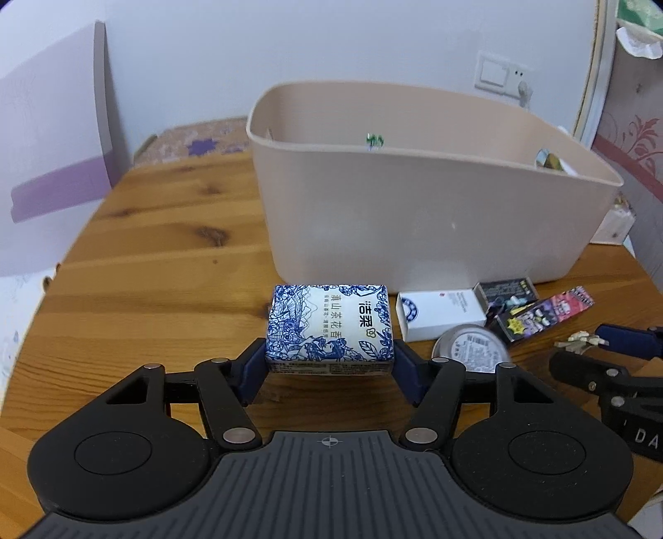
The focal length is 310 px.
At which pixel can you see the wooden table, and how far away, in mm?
(158, 282), 236 mm

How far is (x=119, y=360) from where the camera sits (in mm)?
180

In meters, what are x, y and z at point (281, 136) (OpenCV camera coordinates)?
(-0.049, -0.136, 0.286)

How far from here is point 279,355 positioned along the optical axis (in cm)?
13.5

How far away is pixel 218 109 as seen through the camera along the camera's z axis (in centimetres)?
54.2

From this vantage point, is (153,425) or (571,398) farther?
(571,398)

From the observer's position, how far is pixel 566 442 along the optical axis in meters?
0.05

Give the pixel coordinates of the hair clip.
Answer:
(580, 340)

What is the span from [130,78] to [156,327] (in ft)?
1.89

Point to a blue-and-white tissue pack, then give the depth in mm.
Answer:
[330,326], 145 mm

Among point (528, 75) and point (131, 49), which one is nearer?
point (131, 49)

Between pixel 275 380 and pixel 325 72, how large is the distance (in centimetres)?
57.3

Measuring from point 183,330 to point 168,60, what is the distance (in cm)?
56.1

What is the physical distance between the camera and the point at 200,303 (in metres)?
0.22

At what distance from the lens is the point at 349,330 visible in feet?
0.47

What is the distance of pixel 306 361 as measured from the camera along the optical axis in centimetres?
13.4

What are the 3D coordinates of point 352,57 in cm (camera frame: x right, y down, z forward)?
(4.2, -42.3, 50.2)

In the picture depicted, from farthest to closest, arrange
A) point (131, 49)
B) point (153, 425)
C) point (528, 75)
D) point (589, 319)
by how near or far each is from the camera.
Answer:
1. point (528, 75)
2. point (131, 49)
3. point (589, 319)
4. point (153, 425)

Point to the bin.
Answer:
(414, 232)

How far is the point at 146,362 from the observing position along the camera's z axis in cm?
18.2

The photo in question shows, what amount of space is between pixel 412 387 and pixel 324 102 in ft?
0.94
